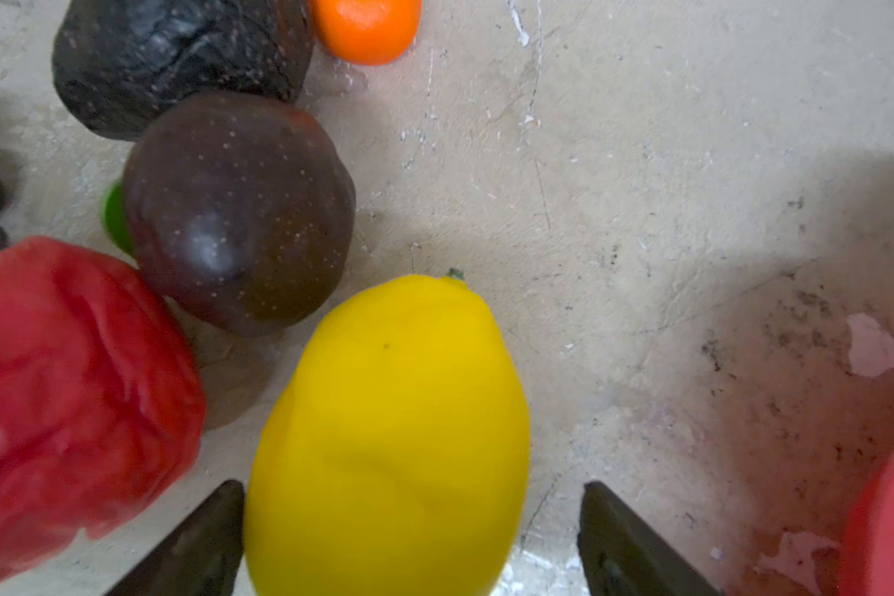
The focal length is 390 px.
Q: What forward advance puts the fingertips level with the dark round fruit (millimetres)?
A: 24mm
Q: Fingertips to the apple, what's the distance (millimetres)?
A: 83mm
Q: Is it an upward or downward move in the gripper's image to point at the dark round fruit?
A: up
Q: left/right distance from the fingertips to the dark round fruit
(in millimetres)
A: left: 38mm
